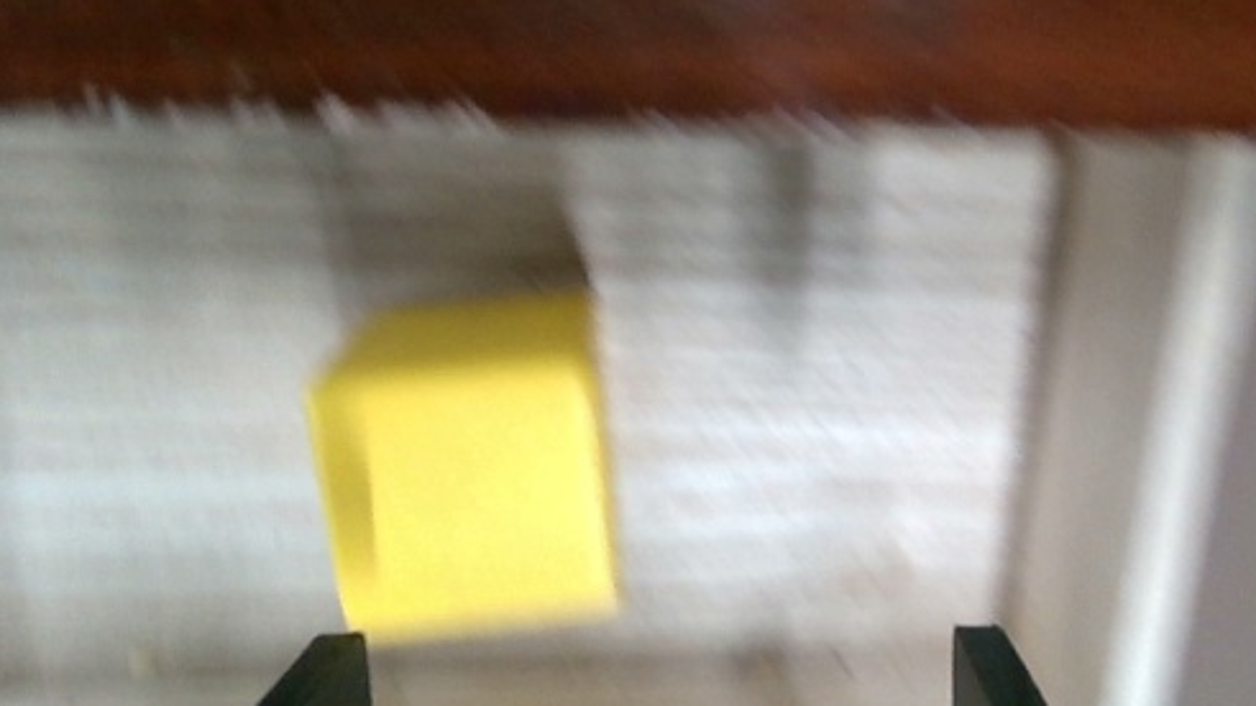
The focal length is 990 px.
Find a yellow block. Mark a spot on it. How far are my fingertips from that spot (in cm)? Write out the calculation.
Where the fingertips would meet: at (662, 645), depth ≈ 16.4 cm
Yellow block: at (456, 420), depth ≈ 18.8 cm
Forward = object depth − fingertip depth = 18.8 − 16.4 = 2.4 cm
Right of the fingertips ≈ -4.1 cm
Down from the fingertips ≈ -3.4 cm
Total distance = √(forward² + right² + down²) = √(2.4² + (-4.1)² + (-3.4)²) = 5.8 cm
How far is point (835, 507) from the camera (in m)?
0.29
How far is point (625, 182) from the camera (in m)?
0.25
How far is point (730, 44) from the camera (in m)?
0.13
